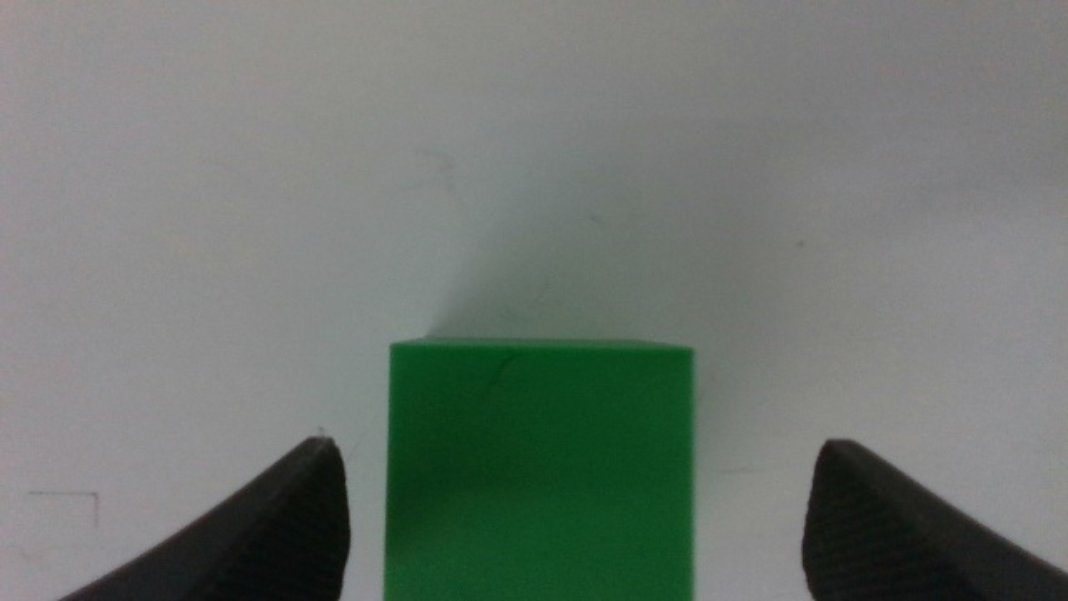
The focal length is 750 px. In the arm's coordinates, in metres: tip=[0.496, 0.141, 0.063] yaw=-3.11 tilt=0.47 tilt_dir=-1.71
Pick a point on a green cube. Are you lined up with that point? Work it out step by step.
Green cube: at (541, 463)
Going straight down, the gripper lands at: (569, 508)
Offset right in the picture: about -0.005 m
Offset up in the picture: about 0.007 m
Picture right, in the arm's axes = (cos(yaw), sin(yaw)) = (cos(-3.11), sin(-3.11)) = (-1.000, -0.032)
Picture up, in the arm's axes = (-sin(yaw), cos(yaw)) = (0.032, -1.000)
Move = offset right * picture right + offset up * picture up = -0.005 * (-1.000, -0.032) + 0.007 * (0.032, -1.000) = (0.005, -0.007) m
Target = tip + move = (0.496, 0.141) + (0.005, -0.007) = (0.501, 0.134) m
Distance to move = sqrt(0.005^2 + (-0.007)^2) = 0.009 m
Lined up (within 0.02 m)? 0.009 < 0.02, so yes
